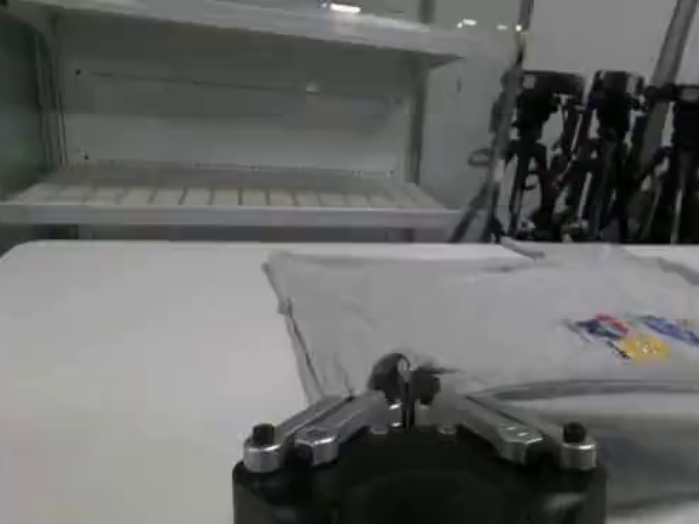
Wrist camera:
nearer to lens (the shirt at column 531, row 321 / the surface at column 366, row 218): the shirt at column 531, row 321
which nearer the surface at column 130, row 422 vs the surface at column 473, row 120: the surface at column 130, row 422
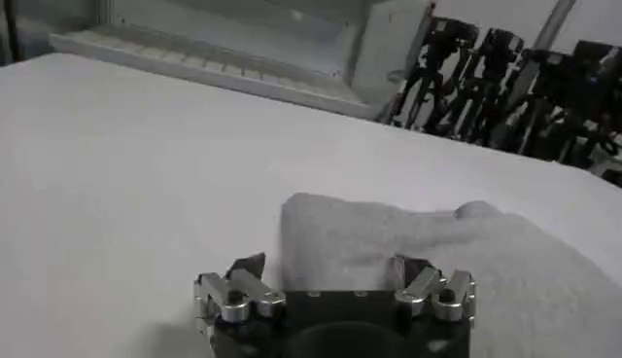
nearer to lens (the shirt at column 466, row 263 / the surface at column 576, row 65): the shirt at column 466, row 263
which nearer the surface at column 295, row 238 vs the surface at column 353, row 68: the surface at column 295, row 238
